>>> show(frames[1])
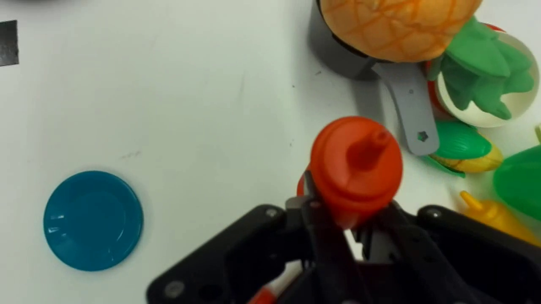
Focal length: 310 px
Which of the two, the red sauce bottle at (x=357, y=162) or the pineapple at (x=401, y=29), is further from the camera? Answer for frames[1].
the pineapple
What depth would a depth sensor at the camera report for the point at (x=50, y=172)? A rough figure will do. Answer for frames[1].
32 cm
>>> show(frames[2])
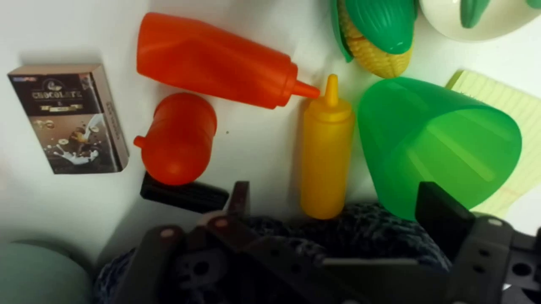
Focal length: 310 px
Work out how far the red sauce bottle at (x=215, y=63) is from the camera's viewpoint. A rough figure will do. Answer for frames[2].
17 cm
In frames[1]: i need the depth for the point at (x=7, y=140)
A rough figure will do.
32 cm
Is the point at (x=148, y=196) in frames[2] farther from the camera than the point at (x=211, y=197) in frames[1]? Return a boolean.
false
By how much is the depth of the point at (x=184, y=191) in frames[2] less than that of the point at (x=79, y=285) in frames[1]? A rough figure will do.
6 cm
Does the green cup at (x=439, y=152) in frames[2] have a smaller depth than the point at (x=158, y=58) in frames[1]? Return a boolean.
true
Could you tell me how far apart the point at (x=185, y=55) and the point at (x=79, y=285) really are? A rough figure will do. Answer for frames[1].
26 cm
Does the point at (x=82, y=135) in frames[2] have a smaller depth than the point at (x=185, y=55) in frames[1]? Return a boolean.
true
